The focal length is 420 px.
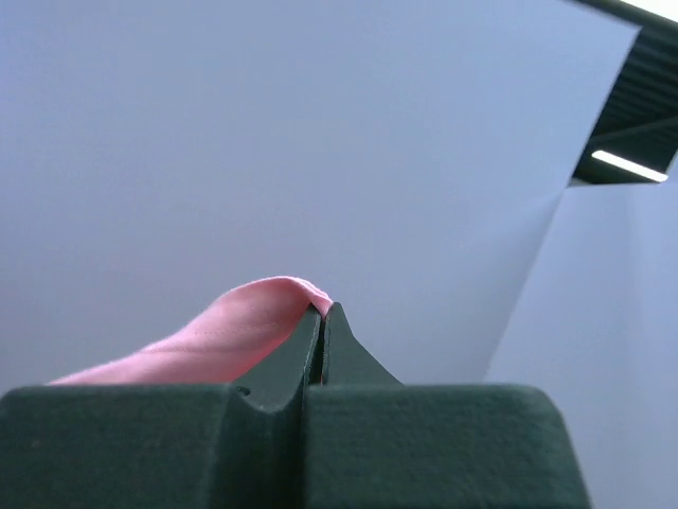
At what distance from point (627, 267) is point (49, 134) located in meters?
0.89

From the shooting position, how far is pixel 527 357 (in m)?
0.67

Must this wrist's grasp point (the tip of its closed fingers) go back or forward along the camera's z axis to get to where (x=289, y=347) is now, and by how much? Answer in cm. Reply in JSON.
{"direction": "back", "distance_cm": 4.6}

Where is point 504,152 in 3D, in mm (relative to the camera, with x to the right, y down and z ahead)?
(277, -179, 707)

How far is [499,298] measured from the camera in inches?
29.81

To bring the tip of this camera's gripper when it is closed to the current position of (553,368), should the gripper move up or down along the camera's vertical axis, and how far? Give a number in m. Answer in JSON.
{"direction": "down", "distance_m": 0.139}

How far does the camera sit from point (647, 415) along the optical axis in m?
0.42

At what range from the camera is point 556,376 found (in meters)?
0.58

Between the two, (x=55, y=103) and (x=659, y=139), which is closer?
(x=55, y=103)

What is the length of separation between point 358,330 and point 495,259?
275mm

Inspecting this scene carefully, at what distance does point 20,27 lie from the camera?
2.152 ft

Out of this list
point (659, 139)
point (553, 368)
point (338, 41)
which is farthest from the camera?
point (659, 139)

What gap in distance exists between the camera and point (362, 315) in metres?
0.76

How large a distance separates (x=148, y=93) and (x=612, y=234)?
0.74 meters

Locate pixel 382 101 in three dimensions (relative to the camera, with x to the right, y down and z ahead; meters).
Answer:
(0.069, -0.257, 0.688)

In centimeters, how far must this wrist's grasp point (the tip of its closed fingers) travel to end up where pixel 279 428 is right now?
10.2

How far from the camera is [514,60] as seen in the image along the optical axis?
0.68 m

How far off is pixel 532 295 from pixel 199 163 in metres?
0.61

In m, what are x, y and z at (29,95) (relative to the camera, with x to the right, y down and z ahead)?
(-0.511, -0.265, 0.677)

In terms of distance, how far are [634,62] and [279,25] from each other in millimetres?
2513

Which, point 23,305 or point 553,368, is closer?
point 553,368

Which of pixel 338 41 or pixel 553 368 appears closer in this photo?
pixel 553 368

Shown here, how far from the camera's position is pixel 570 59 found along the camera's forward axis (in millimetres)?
678

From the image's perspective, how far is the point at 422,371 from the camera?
783 millimetres

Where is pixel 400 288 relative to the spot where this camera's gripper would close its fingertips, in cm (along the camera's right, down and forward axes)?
(11.2, 3.7, 60.3)

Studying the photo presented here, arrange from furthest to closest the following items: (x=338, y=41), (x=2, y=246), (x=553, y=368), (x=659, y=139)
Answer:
(x=659, y=139), (x=2, y=246), (x=338, y=41), (x=553, y=368)

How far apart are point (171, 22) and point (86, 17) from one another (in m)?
0.13
